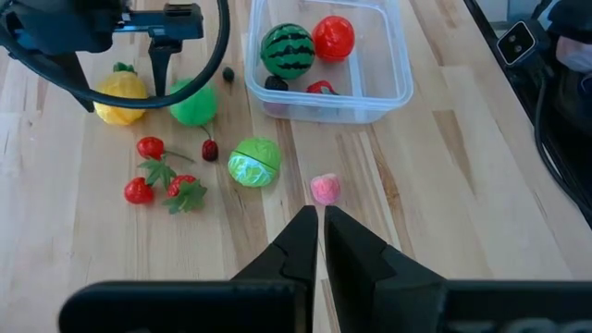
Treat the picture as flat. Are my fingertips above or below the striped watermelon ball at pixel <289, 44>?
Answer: In the picture, the fingertips are below the striped watermelon ball at pixel <289, 44>.
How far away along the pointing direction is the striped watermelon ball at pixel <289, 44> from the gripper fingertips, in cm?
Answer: It's 25.9 centimetres.
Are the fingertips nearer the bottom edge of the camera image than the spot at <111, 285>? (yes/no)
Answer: No.
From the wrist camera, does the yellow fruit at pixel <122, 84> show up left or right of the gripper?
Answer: Left, as far as I can tell.
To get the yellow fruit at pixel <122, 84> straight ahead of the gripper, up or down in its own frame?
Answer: Move the gripper up.
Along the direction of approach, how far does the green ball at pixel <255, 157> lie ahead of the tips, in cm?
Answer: About 17.5 centimetres.
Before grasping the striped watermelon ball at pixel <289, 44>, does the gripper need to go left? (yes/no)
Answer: yes
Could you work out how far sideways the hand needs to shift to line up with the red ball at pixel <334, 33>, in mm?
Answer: 31 millimetres to the right or so.
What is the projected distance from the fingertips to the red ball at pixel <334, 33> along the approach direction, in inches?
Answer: About 11.3 inches along the axis.
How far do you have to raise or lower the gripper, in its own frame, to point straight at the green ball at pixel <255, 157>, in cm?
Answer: Go 3.1 centimetres down.
